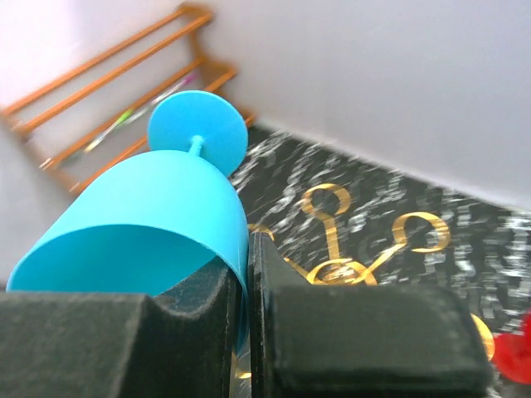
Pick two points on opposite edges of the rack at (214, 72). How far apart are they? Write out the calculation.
Actual size ≈ 49.3 cm
Edge pixels: (31, 156), (207, 54)
Size in pixels = √((207 - 31)² + (156 - 54)²) = 203 px
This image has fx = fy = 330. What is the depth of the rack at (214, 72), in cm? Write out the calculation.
Depth = focal length · actual size / size in pixels = 330 · 49.3 / 203 = 80.1 cm
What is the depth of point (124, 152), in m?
0.696
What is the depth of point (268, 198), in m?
0.772
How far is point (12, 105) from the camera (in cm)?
60.0
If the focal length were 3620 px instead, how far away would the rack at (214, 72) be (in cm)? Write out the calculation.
Depth = focal length · actual size / size in pixels = 3620 · 49.3 / 203 = 879.1 cm
